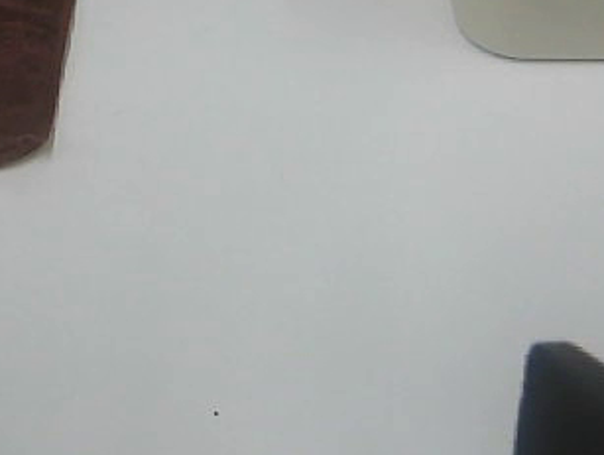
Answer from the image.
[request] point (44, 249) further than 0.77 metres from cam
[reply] no
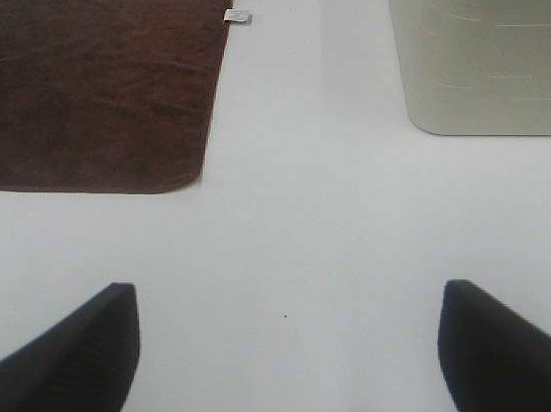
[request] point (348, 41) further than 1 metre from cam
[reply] no
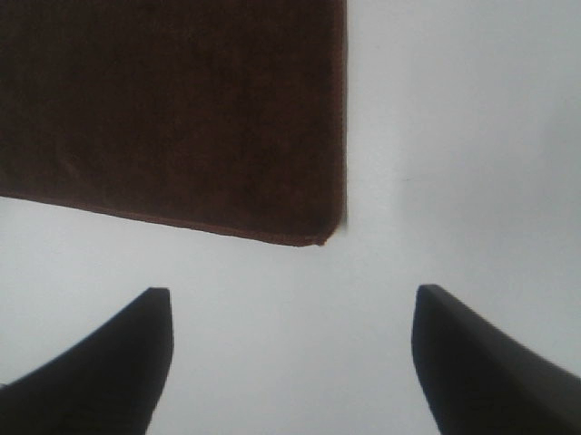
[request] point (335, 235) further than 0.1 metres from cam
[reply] yes
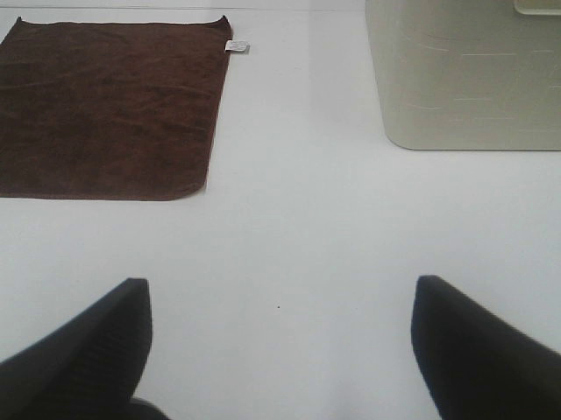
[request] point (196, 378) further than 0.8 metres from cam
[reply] no
